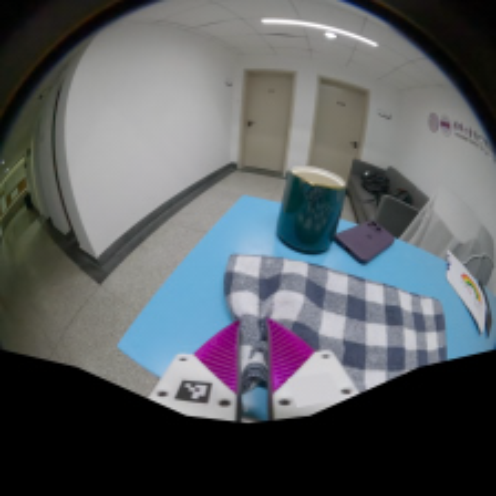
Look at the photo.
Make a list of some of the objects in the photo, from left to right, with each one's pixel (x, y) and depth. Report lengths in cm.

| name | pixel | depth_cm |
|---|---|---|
| beige door | [269, 96] | 276.3 |
| dark green mug | [313, 198] | 25.7 |
| beige door | [339, 122] | 268.1 |
| purple smartphone | [366, 240] | 33.7 |
| black bag | [375, 182] | 218.8 |
| gray sofa | [393, 215] | 139.1 |

